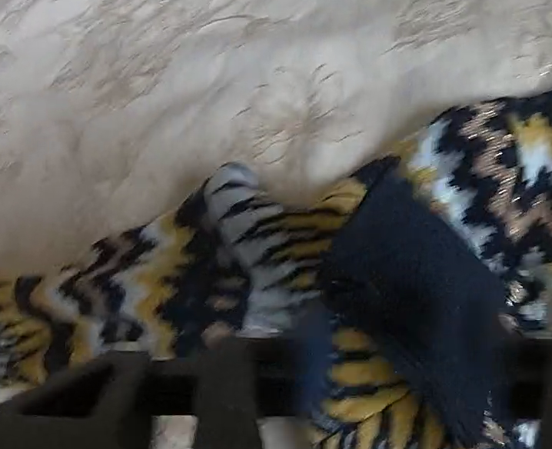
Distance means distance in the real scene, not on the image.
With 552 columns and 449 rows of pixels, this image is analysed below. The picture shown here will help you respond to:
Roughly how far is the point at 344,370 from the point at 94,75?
334 mm

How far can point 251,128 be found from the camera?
1.028 feet

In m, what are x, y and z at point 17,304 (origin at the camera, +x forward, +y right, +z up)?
(0.296, -0.146, -0.046)

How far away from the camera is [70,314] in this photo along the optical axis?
0.279 meters

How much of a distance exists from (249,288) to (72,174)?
0.654ft

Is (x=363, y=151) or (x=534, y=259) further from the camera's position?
(x=363, y=151)

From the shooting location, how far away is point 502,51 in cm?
25.8

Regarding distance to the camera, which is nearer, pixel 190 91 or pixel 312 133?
pixel 312 133

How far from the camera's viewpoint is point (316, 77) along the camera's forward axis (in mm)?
310

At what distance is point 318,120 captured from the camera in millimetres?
293

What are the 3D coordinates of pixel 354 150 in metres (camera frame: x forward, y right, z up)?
(0.271, 0.037, 0.036)

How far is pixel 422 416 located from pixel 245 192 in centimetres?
12.0

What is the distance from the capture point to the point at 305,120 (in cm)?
29.7

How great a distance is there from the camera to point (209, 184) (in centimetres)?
26.7

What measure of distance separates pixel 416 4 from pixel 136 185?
0.195m

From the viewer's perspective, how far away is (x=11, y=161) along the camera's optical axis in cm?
42.5

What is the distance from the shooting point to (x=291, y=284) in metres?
0.226

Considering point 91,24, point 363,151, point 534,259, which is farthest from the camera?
point 91,24

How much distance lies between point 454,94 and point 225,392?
0.218m

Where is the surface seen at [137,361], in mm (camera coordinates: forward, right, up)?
(94, -24, -23)

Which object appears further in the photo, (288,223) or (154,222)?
(154,222)

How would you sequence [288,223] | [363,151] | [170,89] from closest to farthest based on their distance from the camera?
1. [288,223]
2. [363,151]
3. [170,89]

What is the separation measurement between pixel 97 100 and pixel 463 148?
11.25 inches
